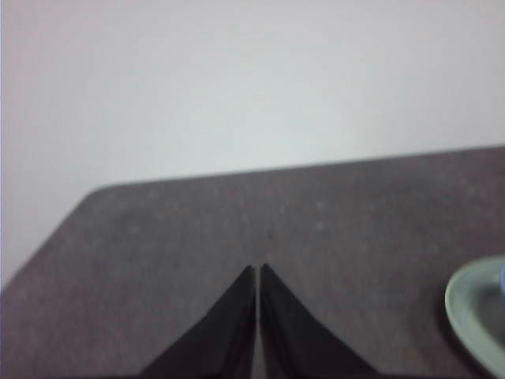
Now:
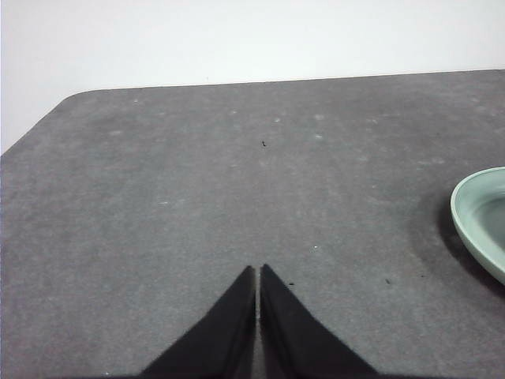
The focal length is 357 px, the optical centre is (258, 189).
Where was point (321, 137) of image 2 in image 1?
[323, 227]
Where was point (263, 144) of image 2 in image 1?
[270, 235]
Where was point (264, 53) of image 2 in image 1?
[268, 146]
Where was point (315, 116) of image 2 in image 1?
[317, 204]
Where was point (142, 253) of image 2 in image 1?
hidden
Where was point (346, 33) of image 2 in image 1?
[341, 126]
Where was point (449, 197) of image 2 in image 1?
[444, 290]
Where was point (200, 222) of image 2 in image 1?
hidden
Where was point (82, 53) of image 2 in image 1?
[105, 154]
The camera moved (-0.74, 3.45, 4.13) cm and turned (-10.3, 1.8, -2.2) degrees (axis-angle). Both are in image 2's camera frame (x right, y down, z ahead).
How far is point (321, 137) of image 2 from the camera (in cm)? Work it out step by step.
In image 1: (323, 227)
Lens distortion: small
Corrected for the turn = (323, 227) rotated by (10.3, -1.8, 2.2) degrees = (311, 165)
Parallax in y = 165 - 137 = 28 px
Pixels from centre = 165 - 189 = -24 px
Depth = (focal length × move down - pixels from centre × move ahead) / parallax = (357 × 3.45 - (-24) × 4.13) / 28 = (1231.65 - (-99.12)) / 28 = 1330.77 / 28 = 47.5 cm
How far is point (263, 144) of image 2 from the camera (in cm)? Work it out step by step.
In image 1: (270, 235)
Lens distortion: small
Corrected for the turn = (270, 235) rotated by (10.3, -1.8, 2.2) degrees = (258, 171)
Parallax in y = 171 - 144 = 27 px
Pixels from centre = 171 - 189 = -18 px
Depth = (focal length × move down - pixels from centre × move ahead) / parallax = (357 × 3.45 - (-18) × 4.13) / 27 = (1231.65 - (-74.34)) / 27 = 1305.99 / 27 = 48.4 cm
